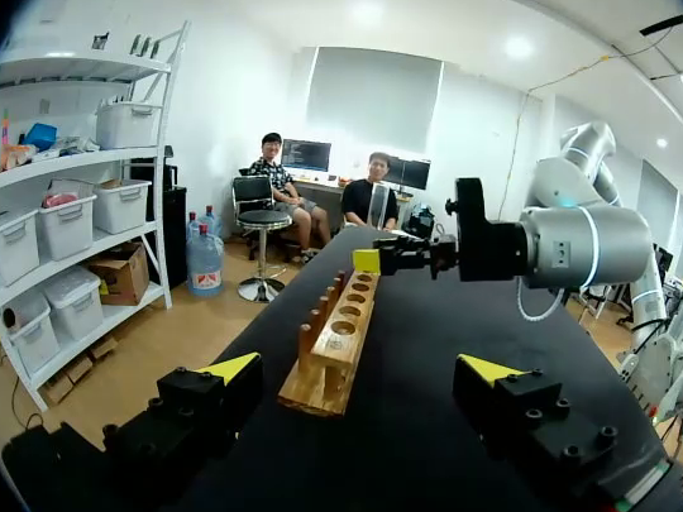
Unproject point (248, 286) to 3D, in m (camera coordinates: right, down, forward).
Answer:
(-0.697, 0.224, 1.904)

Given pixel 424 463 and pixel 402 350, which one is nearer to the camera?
pixel 424 463

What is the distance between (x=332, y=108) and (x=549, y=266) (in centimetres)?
301.5

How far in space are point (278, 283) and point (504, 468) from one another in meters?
1.94

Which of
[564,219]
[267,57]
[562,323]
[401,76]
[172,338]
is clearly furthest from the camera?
[401,76]

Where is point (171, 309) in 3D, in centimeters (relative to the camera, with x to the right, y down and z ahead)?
(-111.7, 33.8, 146.3)

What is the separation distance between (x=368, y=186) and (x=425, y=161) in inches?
33.63

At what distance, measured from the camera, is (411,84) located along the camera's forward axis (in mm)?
2394

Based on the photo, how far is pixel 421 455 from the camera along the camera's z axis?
189mm

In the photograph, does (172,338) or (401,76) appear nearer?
(172,338)

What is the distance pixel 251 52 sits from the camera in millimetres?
1932

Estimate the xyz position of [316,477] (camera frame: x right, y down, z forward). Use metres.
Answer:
(-0.024, 0.181, 0.162)

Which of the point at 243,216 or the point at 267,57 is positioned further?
the point at 267,57

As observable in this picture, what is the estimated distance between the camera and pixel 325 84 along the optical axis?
8.553 ft

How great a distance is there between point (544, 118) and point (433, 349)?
3.22 meters

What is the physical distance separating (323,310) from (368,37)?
114.42 inches

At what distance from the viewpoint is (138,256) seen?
1.20 meters

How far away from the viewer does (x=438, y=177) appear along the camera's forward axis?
267.7cm

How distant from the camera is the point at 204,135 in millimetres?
1912

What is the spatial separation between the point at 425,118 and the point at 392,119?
359 mm

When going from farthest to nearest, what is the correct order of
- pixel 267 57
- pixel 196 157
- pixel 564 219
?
1. pixel 267 57
2. pixel 196 157
3. pixel 564 219

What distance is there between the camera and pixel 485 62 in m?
1.89

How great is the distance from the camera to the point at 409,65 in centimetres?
231.7
